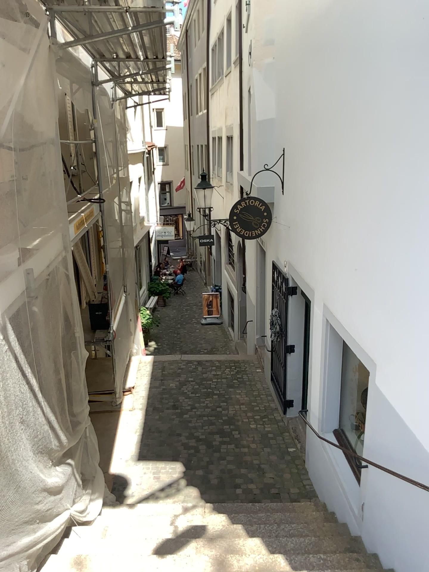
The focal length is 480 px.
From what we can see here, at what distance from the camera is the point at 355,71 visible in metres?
3.45

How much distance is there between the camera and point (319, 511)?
15.2ft

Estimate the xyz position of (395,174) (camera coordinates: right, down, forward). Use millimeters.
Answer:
(1090, -666, 2879)

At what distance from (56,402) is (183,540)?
152 centimetres

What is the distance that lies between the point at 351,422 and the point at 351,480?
578mm

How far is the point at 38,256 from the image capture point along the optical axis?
128 inches

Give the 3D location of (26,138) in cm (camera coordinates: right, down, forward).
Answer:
(-117, -90, 295)

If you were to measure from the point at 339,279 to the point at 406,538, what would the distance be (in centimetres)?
196

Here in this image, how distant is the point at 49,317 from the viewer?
347 cm

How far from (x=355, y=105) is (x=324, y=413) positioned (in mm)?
3004

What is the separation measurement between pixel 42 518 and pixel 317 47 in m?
4.43

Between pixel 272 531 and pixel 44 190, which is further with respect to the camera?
pixel 272 531

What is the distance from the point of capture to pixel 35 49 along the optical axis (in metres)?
2.82

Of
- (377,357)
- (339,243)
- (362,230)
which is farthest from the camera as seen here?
(339,243)

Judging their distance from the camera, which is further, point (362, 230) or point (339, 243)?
point (339, 243)

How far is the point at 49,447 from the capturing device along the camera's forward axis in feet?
10.6

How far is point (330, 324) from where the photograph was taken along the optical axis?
4516 millimetres

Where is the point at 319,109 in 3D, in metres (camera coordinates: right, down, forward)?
(0.96, -1.61, 4.38)

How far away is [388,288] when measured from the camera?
3045 millimetres

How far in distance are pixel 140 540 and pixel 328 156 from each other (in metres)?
3.56

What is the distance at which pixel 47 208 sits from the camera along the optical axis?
3498 millimetres

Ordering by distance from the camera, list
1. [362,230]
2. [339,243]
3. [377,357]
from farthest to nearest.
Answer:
[339,243] → [362,230] → [377,357]

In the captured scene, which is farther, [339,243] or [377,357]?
[339,243]
